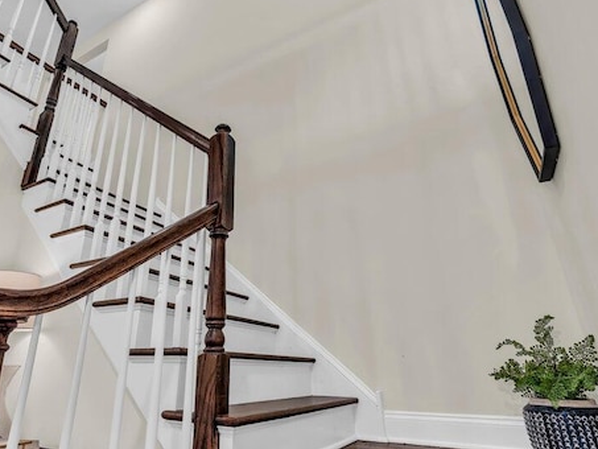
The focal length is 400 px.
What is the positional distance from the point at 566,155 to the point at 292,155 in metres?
1.58

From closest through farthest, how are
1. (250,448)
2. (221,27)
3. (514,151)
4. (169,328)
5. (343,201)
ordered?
1. (250,448)
2. (169,328)
3. (514,151)
4. (343,201)
5. (221,27)

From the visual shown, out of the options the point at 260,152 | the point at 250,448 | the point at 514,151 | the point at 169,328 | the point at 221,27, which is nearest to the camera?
the point at 250,448

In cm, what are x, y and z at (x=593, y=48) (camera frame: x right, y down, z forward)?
(81, -50, 121)

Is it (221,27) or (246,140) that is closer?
(246,140)

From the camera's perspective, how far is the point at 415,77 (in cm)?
248

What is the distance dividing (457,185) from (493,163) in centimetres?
19

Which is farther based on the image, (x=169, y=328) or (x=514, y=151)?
(x=514, y=151)

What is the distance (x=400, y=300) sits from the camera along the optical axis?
2.17 m

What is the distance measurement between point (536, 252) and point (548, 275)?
0.34ft

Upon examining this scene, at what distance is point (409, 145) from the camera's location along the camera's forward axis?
2.38 meters

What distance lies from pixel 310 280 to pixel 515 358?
1.05 metres

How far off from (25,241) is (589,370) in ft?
9.16

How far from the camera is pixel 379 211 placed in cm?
236

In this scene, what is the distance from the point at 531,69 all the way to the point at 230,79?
93.1 inches

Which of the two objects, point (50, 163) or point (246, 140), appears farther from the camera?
point (246, 140)

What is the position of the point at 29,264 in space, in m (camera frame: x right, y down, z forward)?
(-1.60, 0.24, 2.21)

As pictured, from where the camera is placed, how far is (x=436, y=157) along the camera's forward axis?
228 cm

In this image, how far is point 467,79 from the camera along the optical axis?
2301 mm

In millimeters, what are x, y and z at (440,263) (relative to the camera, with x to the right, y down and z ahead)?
(693, 189, 2128)

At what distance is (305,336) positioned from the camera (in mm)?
2345

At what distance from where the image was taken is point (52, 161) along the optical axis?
2.42m

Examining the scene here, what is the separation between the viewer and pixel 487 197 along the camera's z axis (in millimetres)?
2103
